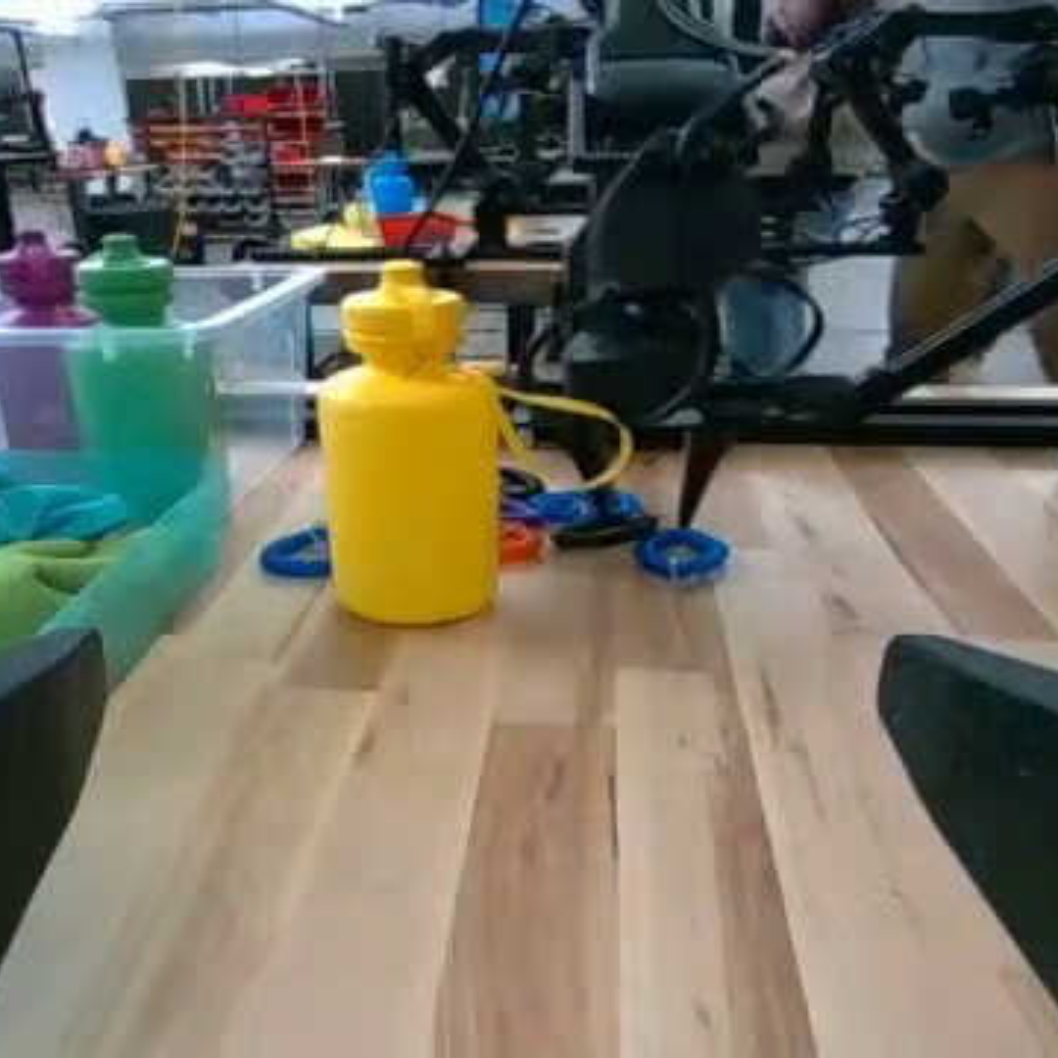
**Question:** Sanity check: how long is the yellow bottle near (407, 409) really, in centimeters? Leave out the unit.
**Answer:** 18.1

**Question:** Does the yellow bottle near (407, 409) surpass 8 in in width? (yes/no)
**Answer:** no

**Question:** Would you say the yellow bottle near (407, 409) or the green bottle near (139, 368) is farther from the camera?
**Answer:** green bottle

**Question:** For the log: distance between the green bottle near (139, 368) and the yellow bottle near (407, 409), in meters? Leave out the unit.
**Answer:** 0.208

